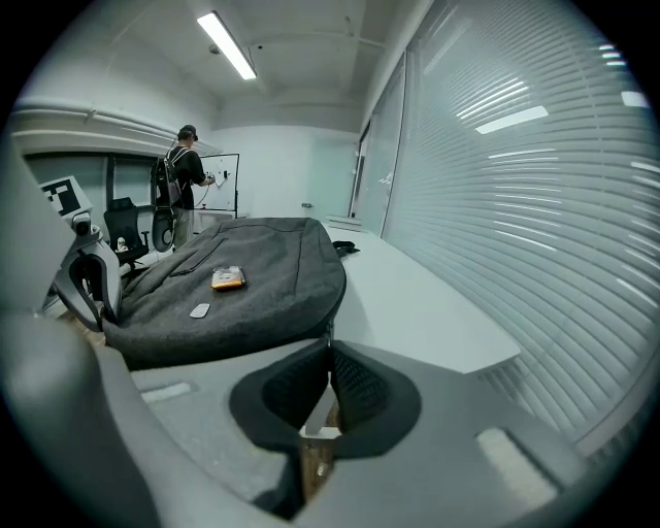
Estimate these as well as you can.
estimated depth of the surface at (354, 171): 107.4 inches
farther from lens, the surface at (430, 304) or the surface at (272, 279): the surface at (430, 304)
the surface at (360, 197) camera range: 75.5 inches
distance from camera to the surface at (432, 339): 7.2 inches
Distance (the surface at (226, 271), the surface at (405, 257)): 23.4 inches
